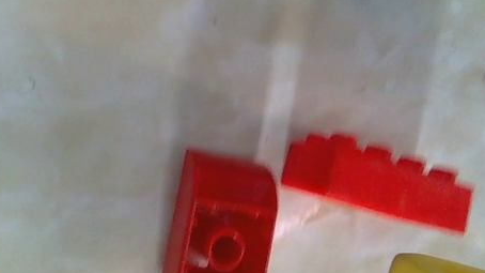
Question: Which side edge of the image is the longer red brick located at (x=377, y=183) not nearer to than the overturned red brick located at (x=217, y=241), left or right?
Answer: left

Question: Which edge should a side-to-side scan start from, right or left, if the overturned red brick located at (x=217, y=241) is meant to come ahead of the longer red brick located at (x=377, y=183)?
Answer: left

